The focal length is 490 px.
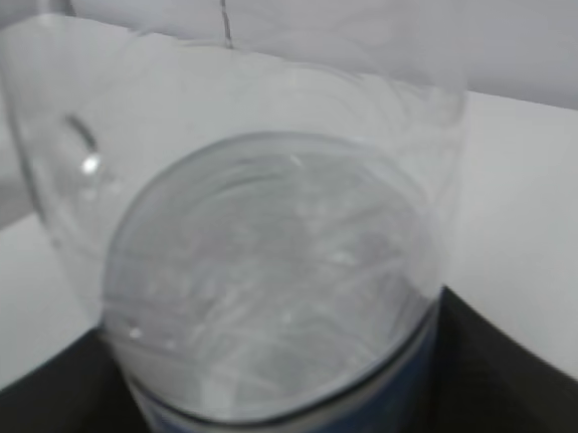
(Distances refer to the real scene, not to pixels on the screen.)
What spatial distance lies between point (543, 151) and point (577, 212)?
0.208 ft

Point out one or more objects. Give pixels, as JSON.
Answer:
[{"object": "water", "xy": [270, 274]}]

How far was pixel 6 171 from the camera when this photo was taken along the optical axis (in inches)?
15.28

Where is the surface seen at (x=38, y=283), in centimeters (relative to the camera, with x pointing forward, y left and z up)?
(27.8, 13.9, -3.7)

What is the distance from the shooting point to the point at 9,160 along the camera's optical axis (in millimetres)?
401

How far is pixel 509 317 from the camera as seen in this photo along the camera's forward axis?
0.723 feet

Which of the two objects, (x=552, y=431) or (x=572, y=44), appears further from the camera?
(x=572, y=44)

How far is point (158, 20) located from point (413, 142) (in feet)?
1.342

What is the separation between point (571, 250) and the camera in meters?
0.247

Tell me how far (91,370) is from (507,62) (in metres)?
0.382

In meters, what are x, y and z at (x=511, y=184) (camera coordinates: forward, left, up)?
(0.294, -0.132, 0.019)

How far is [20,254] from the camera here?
0.987ft

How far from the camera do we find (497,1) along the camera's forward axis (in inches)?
13.89

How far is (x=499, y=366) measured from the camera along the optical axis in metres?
0.078

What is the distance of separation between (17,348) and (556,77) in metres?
0.384

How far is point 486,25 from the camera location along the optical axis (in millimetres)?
367

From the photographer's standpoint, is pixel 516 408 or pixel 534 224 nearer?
pixel 516 408

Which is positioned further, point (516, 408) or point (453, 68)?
point (453, 68)
